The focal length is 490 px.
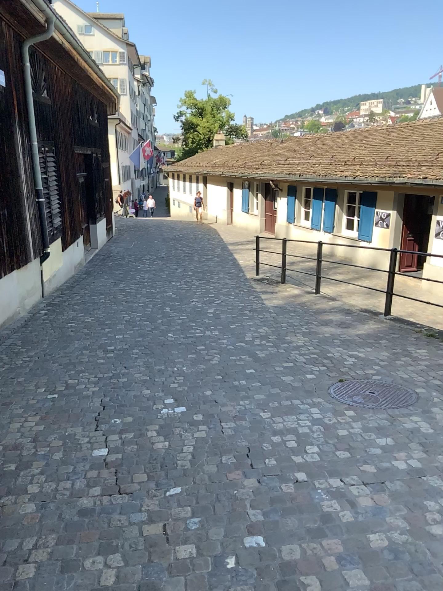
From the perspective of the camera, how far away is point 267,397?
4.14 metres

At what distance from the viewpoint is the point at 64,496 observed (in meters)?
2.77

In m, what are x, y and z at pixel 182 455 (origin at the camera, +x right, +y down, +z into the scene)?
(-0.26, 1.05, 3.21)

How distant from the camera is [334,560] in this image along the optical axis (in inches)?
86.3

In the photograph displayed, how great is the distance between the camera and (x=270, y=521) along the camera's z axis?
8.14 ft

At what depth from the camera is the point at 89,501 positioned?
8.91ft

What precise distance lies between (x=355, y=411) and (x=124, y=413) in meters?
1.80

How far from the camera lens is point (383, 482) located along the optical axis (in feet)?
9.17

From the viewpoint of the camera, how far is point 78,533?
2447 millimetres

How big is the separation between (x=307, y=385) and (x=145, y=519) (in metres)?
2.21

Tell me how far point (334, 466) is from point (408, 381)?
173 cm

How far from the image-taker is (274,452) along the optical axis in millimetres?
3193

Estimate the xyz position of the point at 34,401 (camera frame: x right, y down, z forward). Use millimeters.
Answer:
(-1598, 918, 4191)

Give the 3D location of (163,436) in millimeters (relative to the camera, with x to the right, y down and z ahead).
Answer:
(-414, 1007, 3482)

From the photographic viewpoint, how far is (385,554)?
223 centimetres
